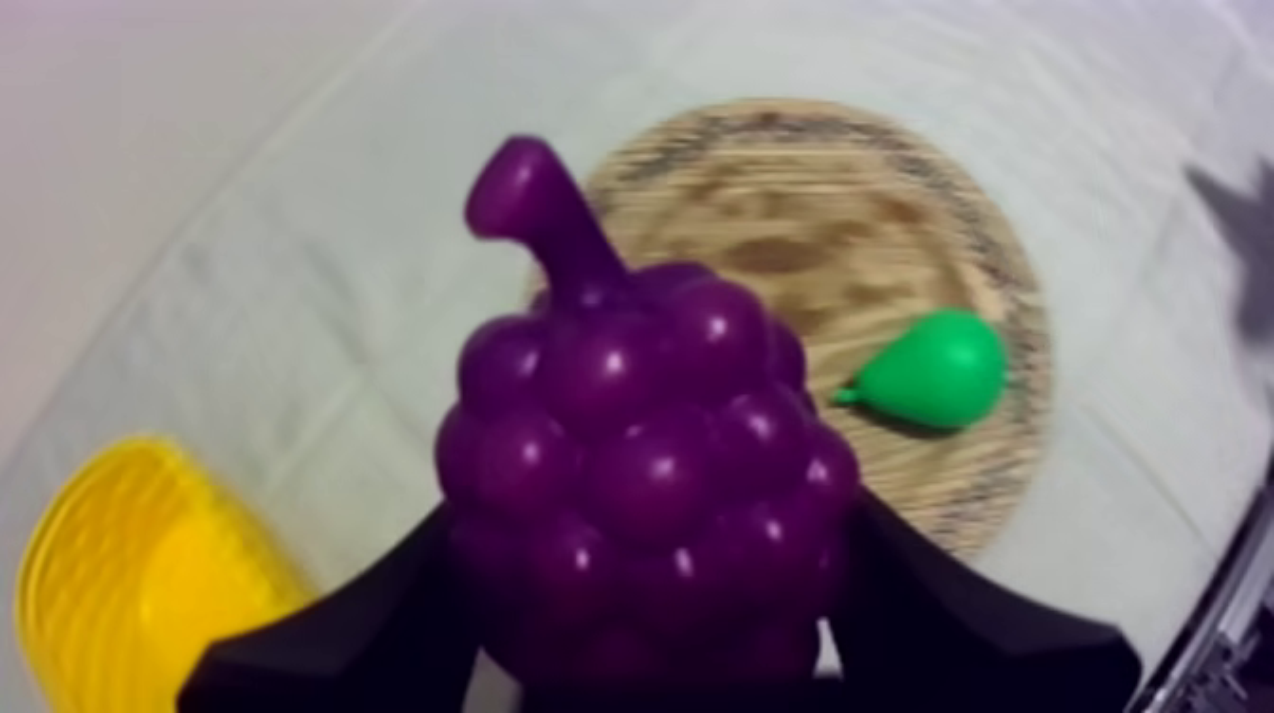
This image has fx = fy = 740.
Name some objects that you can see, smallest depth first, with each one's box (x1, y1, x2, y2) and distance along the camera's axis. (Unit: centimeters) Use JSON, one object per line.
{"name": "green toy pear", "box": [834, 309, 1007, 429], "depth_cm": 36.4}
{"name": "yellow basket", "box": [15, 438, 315, 713], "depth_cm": 42.1}
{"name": "round woven placemat", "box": [588, 101, 1050, 556], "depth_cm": 44.7}

